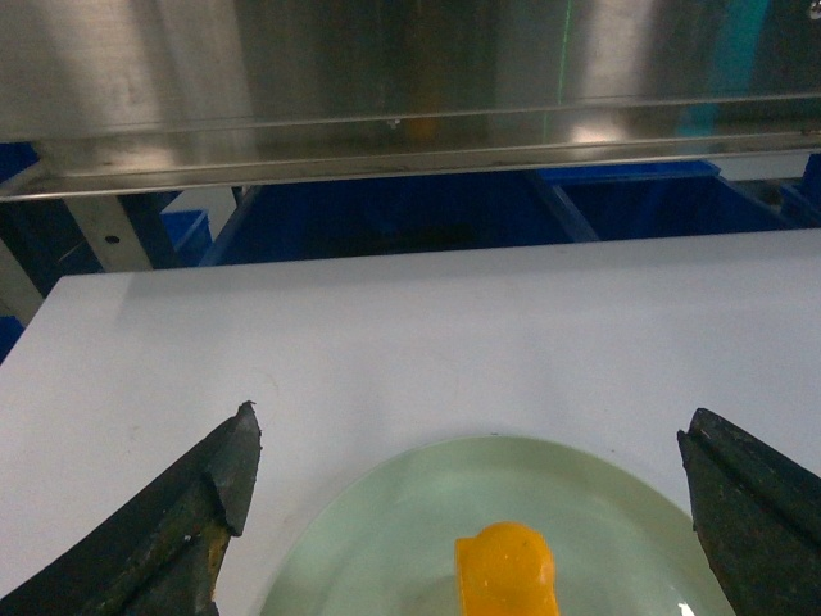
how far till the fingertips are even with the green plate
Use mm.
approximately 52 millimeters
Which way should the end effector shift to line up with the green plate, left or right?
left
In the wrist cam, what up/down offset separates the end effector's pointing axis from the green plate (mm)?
111 millimeters down
